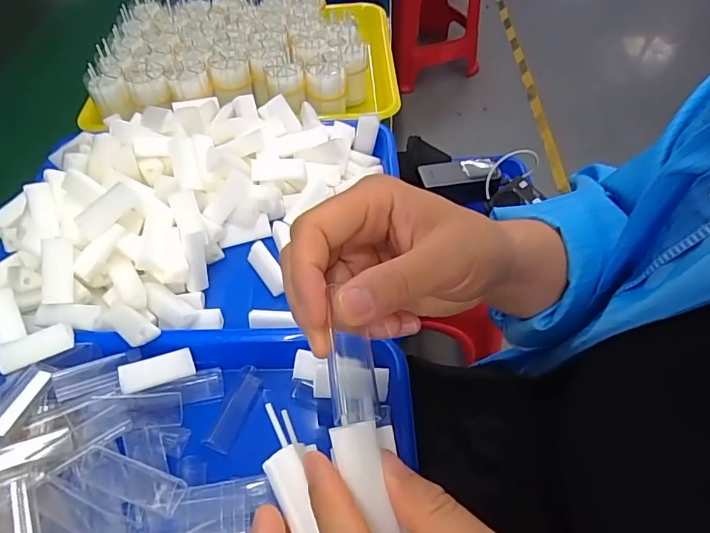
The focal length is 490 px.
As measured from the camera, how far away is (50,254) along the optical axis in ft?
1.072

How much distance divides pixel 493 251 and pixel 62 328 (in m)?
0.270

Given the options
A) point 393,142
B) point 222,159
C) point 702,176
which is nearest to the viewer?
point 702,176

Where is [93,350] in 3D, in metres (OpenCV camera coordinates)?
(-0.174, 0.056, 0.310)

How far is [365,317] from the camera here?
0.193 m

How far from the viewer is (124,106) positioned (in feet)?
1.583

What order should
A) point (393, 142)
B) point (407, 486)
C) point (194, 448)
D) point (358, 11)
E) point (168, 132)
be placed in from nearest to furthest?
point (407, 486)
point (194, 448)
point (168, 132)
point (393, 142)
point (358, 11)

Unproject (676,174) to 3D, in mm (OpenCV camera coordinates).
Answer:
(144, -41, 231)

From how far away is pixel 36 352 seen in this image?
297 millimetres

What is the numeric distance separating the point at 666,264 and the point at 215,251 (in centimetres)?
30.1

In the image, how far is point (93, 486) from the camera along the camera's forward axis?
9.89 inches

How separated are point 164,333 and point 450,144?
1.703 metres

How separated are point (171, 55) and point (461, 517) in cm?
50.7

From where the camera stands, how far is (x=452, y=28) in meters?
2.174

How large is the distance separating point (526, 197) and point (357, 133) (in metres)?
0.392

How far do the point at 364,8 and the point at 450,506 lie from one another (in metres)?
0.628

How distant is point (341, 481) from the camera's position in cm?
16.6

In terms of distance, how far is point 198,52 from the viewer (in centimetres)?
49.7

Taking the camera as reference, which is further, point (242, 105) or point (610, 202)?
point (242, 105)

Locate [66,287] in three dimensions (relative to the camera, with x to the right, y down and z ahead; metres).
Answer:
(-0.210, 0.015, 0.338)

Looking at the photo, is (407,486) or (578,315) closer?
(407,486)

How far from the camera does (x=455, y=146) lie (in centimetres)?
187.6

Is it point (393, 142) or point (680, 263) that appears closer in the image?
point (680, 263)
